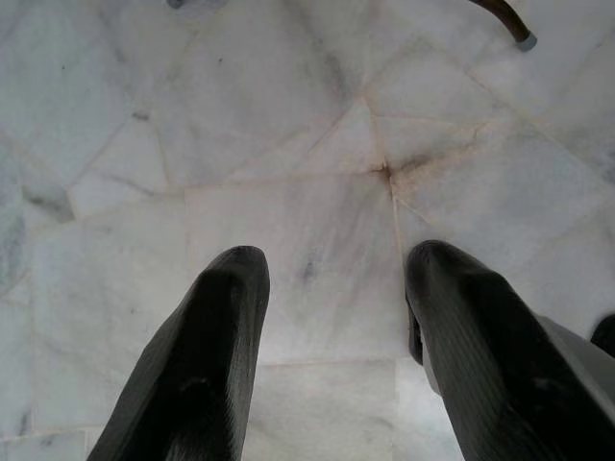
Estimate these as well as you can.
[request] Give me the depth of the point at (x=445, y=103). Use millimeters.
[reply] 659 millimetres.
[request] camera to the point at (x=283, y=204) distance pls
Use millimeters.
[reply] 683 millimetres.
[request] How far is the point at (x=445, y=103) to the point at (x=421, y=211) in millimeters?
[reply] 189 millimetres.
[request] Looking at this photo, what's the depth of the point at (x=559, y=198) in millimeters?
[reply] 629 millimetres.
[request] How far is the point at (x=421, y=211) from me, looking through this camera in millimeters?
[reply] 653 millimetres.
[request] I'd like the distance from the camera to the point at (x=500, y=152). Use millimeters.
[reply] 644 millimetres.
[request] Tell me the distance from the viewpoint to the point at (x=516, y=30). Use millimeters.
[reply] 607 millimetres.
